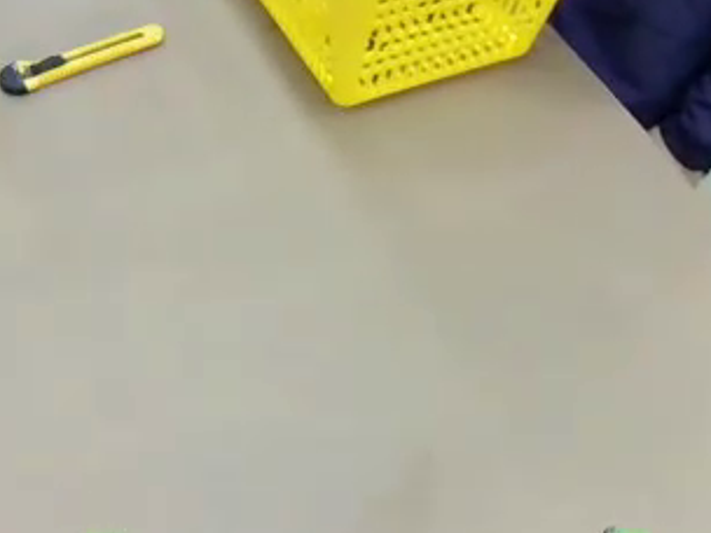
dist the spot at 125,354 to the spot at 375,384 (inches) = 6.4
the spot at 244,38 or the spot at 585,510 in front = spot at 585,510
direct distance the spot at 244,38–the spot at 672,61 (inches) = 16.4
